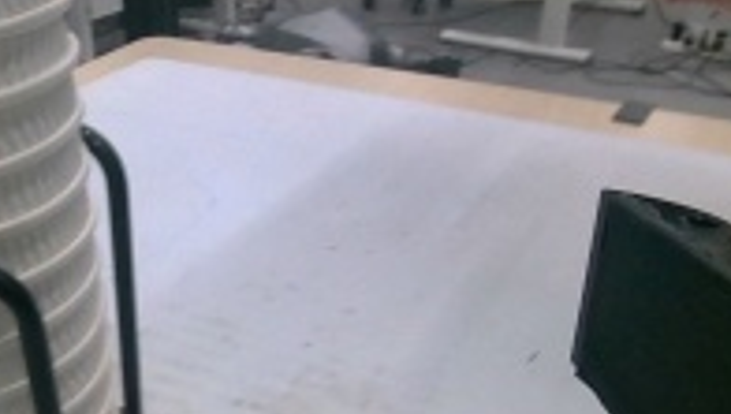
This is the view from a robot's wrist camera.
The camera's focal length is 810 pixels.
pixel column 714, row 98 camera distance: 2.54 meters
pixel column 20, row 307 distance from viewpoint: 0.17 meters
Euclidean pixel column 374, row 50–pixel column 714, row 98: 1.03 meters
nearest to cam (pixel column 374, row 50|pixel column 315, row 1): Pixel column 374, row 50
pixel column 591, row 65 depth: 2.78 meters
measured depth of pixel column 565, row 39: 2.97 meters
